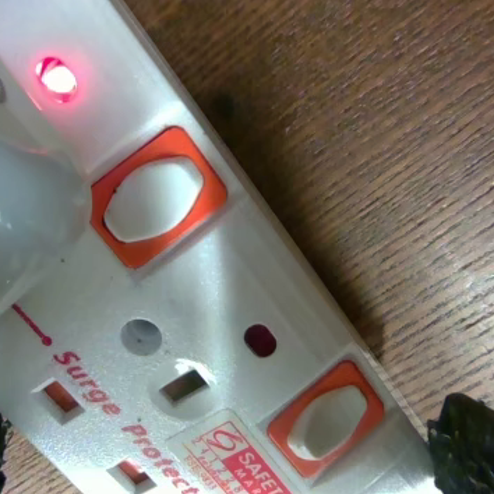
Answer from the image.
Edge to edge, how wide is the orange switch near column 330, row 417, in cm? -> To grasp the orange switch near column 330, row 417, the gripper must open about 2.2 cm.
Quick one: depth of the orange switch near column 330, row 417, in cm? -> The orange switch near column 330, row 417 lies at roughly 8.7 cm from the camera.
